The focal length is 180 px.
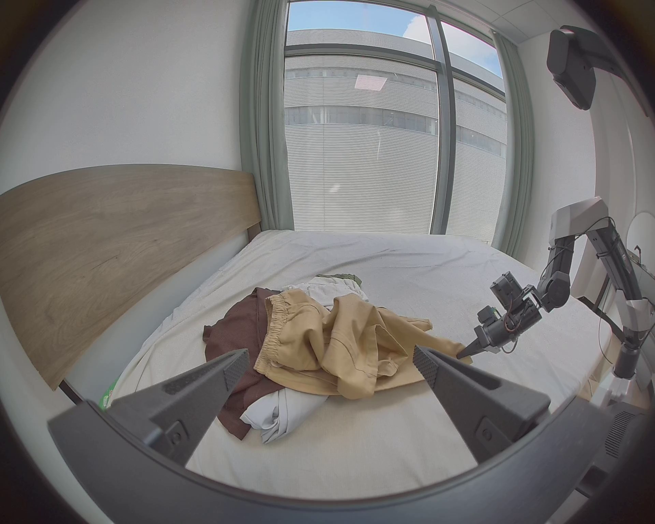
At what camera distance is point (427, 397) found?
10.53 inches

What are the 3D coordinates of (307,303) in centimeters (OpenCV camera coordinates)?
(-4.0, 8.1, 34.5)

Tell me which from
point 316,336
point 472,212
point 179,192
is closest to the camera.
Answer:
point 316,336

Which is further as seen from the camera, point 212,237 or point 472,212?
point 472,212

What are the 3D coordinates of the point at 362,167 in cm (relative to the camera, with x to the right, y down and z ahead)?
(28.1, -78.9, 135.0)

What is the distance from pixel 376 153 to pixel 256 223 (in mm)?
1131

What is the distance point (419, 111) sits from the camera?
3.723 ft

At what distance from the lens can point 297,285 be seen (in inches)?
23.29

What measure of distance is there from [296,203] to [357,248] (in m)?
0.74

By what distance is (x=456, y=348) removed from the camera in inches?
10.50

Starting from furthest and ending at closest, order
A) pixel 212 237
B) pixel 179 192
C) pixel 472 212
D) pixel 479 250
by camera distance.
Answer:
pixel 472 212 > pixel 479 250 > pixel 212 237 > pixel 179 192

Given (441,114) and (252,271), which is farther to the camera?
(441,114)

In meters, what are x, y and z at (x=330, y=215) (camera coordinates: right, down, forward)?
(0.021, -0.403, 1.493)

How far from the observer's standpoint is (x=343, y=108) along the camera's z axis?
3.790 ft

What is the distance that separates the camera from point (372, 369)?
0.28 meters

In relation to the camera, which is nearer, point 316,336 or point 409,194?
point 316,336

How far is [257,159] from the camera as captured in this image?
3.805 ft

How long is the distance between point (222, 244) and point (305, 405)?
946 millimetres

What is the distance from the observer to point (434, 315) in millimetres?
496

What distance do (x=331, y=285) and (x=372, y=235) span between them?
860mm

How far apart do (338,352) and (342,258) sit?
64.9 cm

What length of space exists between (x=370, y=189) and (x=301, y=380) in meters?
1.47

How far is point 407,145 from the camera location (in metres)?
1.27
